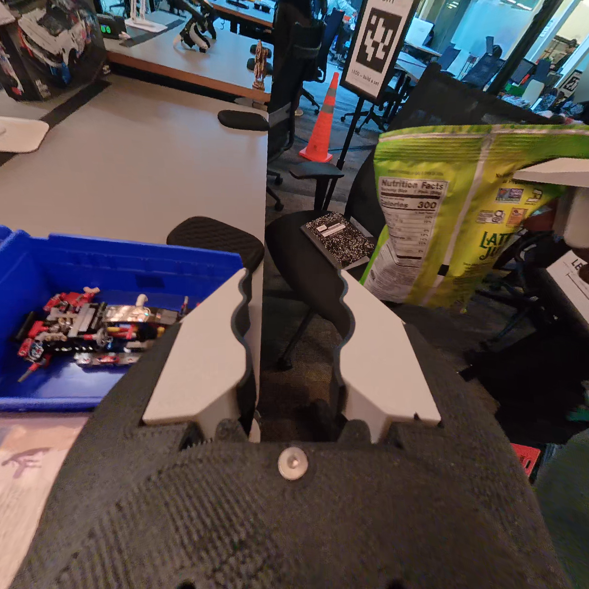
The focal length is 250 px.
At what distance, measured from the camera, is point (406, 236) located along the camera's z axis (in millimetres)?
231

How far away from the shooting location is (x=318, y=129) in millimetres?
2444

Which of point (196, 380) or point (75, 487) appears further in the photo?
point (196, 380)

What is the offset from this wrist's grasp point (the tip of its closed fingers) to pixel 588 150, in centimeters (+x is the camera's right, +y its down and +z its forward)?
(20.6, -8.7, 2.0)

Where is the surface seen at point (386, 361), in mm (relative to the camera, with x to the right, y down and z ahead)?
(29, 21, 78)

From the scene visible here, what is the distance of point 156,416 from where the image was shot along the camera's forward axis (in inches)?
2.45

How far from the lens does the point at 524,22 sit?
4.311 metres

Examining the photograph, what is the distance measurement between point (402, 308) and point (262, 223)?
4.172ft

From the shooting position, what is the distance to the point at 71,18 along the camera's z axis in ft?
2.451

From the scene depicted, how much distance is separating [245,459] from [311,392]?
45.18 inches

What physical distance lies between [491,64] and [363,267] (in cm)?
432.2

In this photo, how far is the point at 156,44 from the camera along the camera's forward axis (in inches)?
43.46

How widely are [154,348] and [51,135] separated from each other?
893 millimetres

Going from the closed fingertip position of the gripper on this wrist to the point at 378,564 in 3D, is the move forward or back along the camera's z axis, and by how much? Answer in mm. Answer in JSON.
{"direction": "back", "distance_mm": 114}

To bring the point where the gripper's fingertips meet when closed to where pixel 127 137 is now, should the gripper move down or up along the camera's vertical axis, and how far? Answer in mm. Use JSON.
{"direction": "up", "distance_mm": 426}

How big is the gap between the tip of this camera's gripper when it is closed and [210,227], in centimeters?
42.7

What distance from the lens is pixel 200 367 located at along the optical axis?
0.075m

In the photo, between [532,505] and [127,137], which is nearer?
[532,505]

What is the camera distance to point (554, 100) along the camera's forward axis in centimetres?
323.8

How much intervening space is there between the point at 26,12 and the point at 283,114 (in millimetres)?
1219

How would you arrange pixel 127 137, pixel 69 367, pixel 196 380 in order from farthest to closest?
1. pixel 127 137
2. pixel 69 367
3. pixel 196 380

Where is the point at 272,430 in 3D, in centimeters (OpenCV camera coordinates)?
(-8.9, 54.4, 98.8)

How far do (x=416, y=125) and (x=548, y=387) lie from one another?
3.386 feet

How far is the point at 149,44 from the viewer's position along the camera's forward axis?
3.535ft

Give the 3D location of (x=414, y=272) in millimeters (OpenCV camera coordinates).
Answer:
(121, -22, 250)

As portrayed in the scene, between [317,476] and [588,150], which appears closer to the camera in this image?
[317,476]

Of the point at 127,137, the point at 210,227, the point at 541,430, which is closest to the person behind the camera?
the point at 210,227
